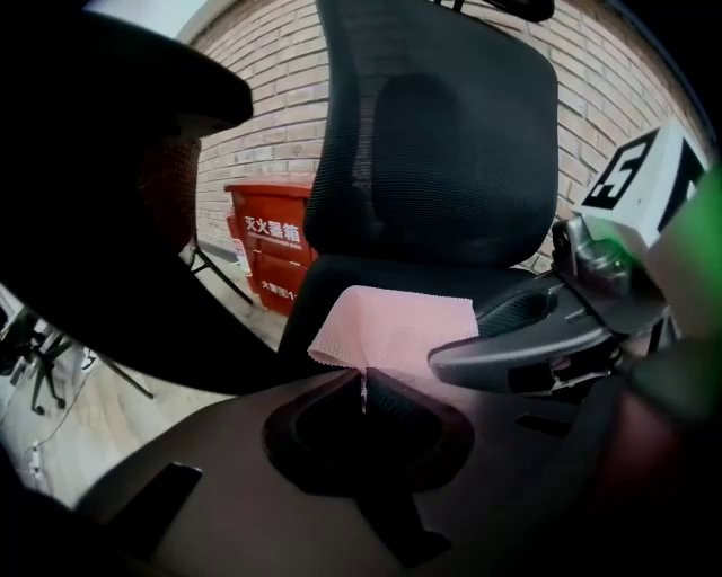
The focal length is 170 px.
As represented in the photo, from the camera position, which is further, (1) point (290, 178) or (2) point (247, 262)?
(2) point (247, 262)

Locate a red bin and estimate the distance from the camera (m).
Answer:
[271, 254], 0.494 m

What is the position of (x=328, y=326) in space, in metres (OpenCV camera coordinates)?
(-0.023, 0.031, 0.124)

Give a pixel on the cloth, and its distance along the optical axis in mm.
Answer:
[395,326], 135 mm

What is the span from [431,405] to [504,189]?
1.042ft

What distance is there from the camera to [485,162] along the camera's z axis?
18.4 cm

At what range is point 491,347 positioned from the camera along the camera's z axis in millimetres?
76

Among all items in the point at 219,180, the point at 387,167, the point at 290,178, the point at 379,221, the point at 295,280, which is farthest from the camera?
the point at 219,180

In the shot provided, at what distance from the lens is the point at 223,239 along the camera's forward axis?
2.914ft

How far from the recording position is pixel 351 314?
0.137 m

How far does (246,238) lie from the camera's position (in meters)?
0.507

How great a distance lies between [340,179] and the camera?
0.193 metres

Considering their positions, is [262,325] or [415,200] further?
[262,325]

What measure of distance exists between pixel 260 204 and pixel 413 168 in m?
0.397

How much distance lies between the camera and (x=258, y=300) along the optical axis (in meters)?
0.736

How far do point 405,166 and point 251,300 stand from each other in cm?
80.6

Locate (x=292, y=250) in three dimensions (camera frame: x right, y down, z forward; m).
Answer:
(-0.186, -0.095, 0.448)

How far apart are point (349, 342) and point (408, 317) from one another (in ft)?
0.174

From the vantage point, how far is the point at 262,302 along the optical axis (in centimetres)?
70.3
